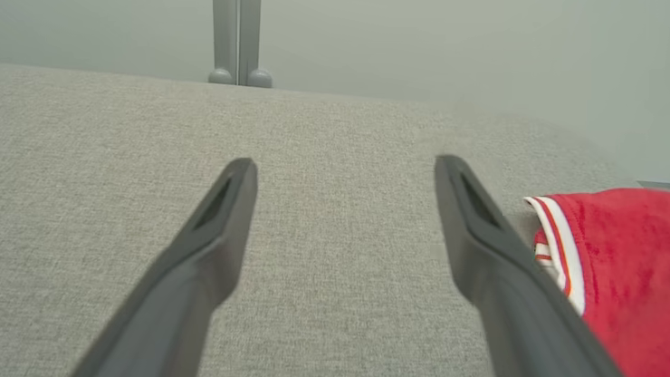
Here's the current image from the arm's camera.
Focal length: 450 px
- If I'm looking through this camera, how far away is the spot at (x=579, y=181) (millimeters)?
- approx. 376 mm
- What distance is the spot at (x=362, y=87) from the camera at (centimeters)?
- approx. 76.7 cm
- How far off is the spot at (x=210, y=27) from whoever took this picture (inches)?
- approx. 26.9 in
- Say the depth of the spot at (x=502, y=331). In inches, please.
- approx. 2.8 in
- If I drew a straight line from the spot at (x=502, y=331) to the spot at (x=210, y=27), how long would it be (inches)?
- approx. 27.9 in
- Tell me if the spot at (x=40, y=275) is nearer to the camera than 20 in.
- yes
